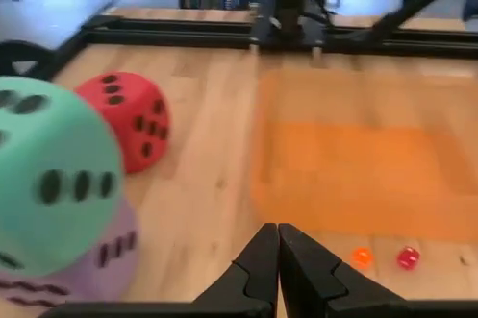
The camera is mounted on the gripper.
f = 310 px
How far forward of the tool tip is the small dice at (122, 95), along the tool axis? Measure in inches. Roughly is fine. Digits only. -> 8
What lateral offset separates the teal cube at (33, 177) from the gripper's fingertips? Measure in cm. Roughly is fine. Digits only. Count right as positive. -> -11
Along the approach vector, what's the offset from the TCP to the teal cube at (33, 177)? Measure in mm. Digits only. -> 29
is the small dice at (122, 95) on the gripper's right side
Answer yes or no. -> no
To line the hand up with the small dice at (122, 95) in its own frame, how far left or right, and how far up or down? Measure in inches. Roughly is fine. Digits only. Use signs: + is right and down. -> (-5, -1)
